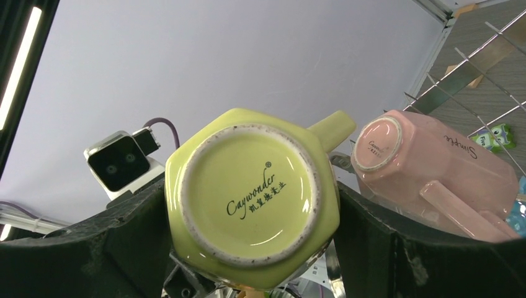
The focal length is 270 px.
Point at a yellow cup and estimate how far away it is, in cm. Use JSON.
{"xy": [251, 193], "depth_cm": 9.2}
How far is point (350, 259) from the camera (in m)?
0.111
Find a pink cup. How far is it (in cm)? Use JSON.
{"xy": [434, 168], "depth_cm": 18.6}
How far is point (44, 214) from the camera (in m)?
0.698
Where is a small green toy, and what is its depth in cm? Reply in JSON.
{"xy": [490, 141], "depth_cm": 54.5}
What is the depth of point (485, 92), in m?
0.613
